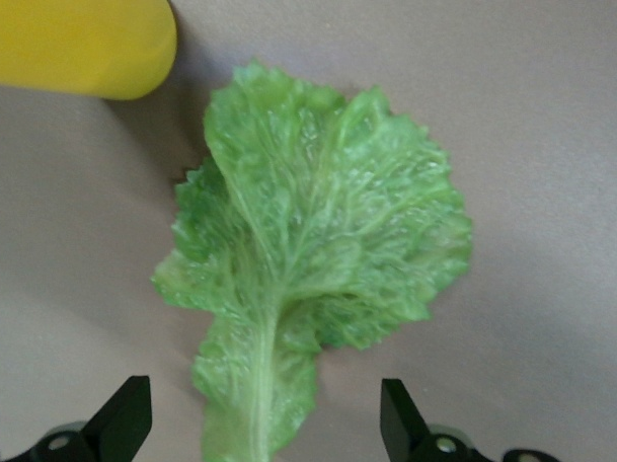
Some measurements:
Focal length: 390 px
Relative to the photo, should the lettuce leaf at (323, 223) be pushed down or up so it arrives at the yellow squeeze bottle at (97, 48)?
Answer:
Up.
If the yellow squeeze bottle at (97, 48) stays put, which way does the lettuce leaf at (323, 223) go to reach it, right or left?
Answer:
Left.
